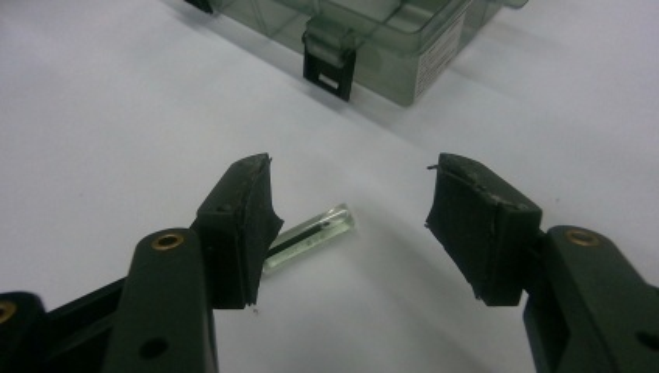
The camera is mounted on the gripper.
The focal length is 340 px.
[request] Is the dark core seen at (297, 240) less than 60 millimetres out from the lens?
[reply] No.
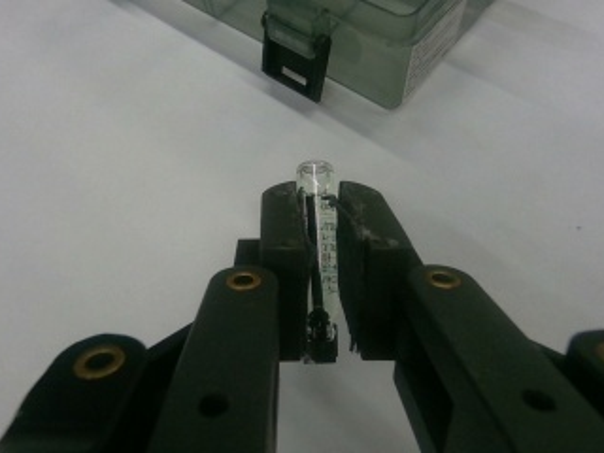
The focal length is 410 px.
[request] Is point (202, 221) less than 200 millimetres out from the lens?
[reply] Yes.
